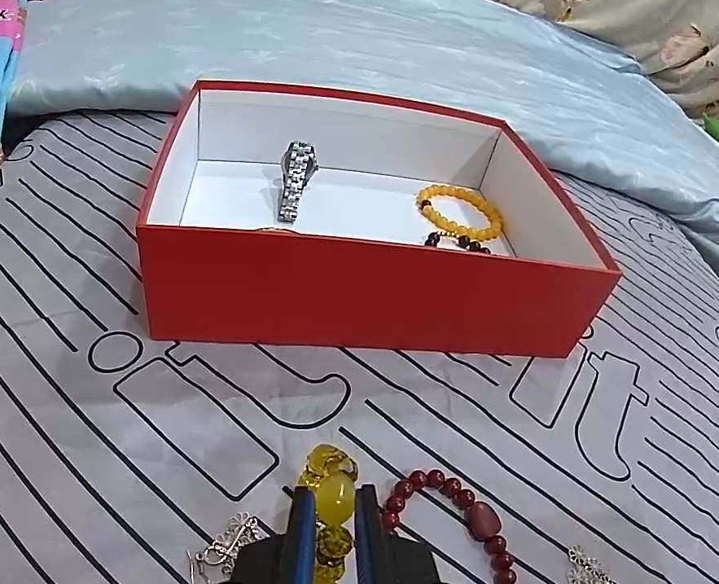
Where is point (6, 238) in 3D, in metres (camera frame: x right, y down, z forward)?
(-0.211, -0.041, 0.249)

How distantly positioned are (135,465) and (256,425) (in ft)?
0.18

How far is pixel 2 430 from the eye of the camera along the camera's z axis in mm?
166

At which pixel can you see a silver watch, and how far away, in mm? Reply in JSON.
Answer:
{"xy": [297, 178], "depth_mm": 318}

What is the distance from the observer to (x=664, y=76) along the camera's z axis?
3.493 ft

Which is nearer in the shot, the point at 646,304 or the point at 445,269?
the point at 445,269

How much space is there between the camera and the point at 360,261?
20.4 cm

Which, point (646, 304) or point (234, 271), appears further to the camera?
point (646, 304)

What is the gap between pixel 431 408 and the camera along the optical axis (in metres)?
0.23

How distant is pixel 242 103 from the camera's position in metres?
0.33

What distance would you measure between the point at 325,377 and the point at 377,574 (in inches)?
5.87

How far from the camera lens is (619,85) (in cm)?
92.8

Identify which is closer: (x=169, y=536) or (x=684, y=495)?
(x=169, y=536)

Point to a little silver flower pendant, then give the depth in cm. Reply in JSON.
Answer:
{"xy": [590, 575], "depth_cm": 17.9}

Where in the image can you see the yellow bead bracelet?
(331, 500)

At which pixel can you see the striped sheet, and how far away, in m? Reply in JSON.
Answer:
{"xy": [24, 427], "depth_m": 0.171}

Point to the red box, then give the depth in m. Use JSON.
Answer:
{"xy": [374, 296], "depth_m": 0.221}

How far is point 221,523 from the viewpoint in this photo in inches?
6.57

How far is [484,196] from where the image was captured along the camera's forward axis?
391 millimetres

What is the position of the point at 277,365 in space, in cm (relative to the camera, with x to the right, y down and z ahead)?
(-3.8, 3.3, 22.7)

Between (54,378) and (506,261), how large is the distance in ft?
0.68

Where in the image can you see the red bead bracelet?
(476,526)

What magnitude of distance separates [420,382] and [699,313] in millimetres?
286
